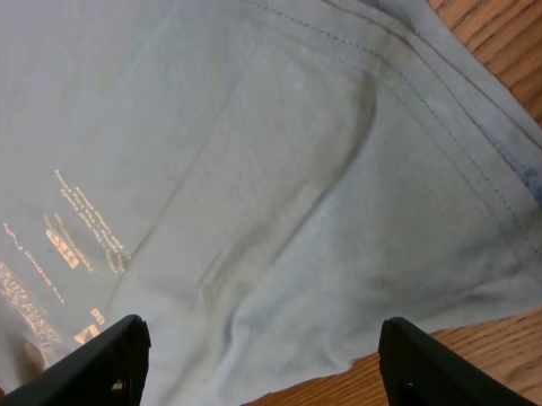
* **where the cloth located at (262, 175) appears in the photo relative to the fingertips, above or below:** above
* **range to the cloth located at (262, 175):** 0.197 metres
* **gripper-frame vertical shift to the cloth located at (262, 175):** up 0.002 metres
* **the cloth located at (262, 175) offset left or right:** left 0.001 metres
